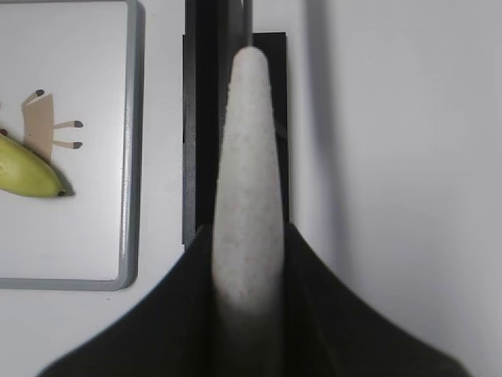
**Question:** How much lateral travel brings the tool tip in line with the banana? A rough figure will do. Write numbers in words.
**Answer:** Left fifteen centimetres.

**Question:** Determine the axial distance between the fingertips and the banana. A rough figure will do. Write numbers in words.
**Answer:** Fourteen centimetres.

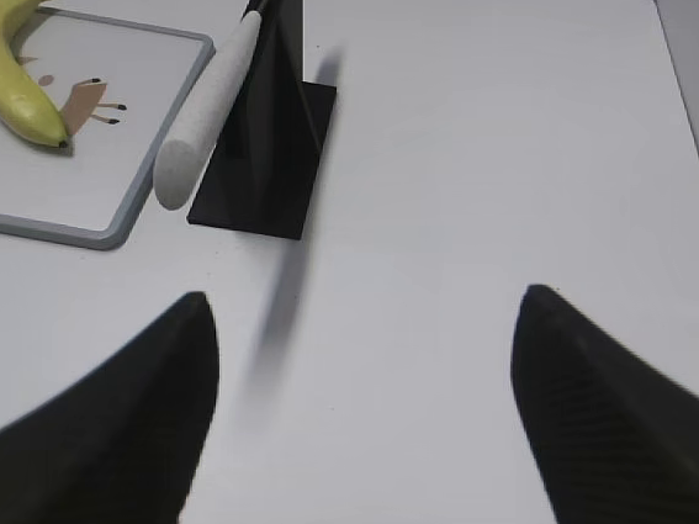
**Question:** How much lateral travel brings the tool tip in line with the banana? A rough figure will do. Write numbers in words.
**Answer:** Left twenty-four centimetres.

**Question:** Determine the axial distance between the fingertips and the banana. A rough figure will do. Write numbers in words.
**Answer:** Thirty-two centimetres.

